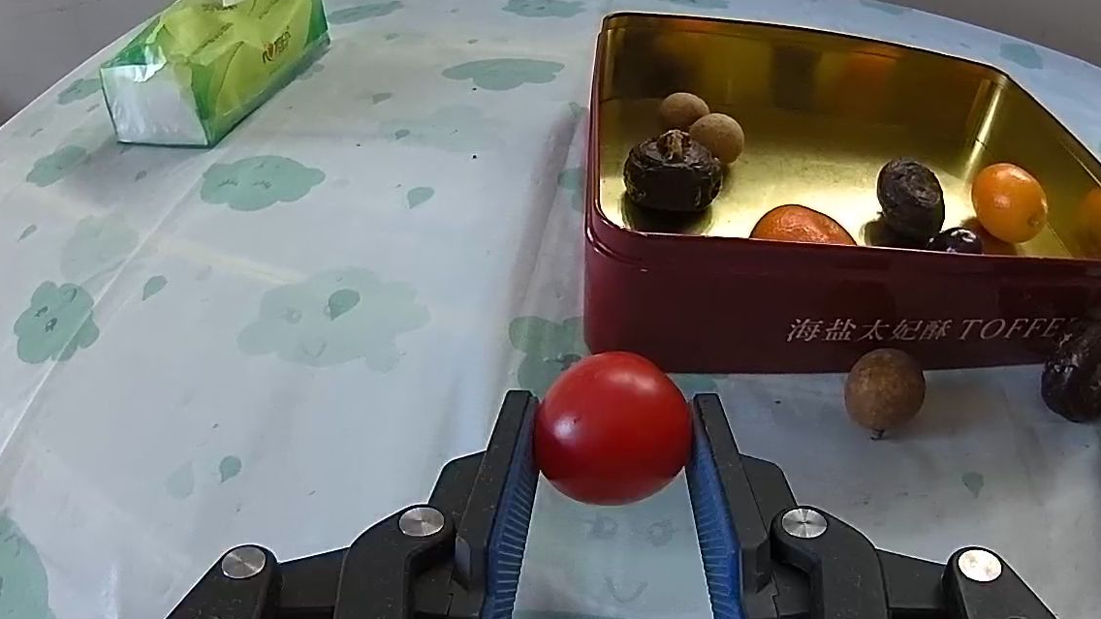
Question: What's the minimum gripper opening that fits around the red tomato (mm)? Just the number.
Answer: 29

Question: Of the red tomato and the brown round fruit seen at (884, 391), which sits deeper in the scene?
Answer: brown round fruit

